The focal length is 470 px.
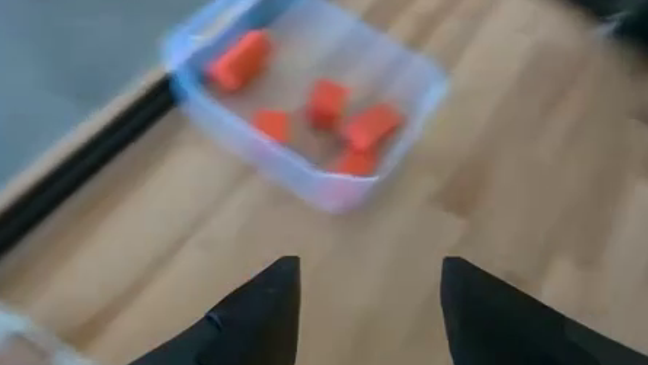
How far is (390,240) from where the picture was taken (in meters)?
0.40

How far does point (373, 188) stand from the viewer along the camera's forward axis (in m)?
0.43

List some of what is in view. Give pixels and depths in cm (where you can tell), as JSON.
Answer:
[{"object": "red blocks", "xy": [329, 106], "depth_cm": 41.8}, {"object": "clear bin", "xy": [318, 192]}]

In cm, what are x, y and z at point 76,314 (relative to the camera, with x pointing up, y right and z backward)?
(-9.5, -17.7, -33.6)

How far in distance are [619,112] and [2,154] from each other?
1490 millimetres

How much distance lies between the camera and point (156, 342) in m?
0.34

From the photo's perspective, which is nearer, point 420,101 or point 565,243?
point 565,243

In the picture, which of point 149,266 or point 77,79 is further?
point 77,79

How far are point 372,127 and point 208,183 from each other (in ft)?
0.49

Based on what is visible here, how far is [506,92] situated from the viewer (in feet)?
1.68

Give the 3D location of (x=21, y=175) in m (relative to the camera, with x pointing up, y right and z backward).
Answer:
(0.005, -0.232, -0.365)

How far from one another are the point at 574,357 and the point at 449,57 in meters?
0.50

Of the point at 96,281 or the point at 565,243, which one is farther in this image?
the point at 565,243

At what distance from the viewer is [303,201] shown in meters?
0.41

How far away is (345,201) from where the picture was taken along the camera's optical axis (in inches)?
15.32

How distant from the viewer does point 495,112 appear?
495 millimetres

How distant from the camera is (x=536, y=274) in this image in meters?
0.41

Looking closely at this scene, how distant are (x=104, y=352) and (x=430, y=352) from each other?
240 millimetres
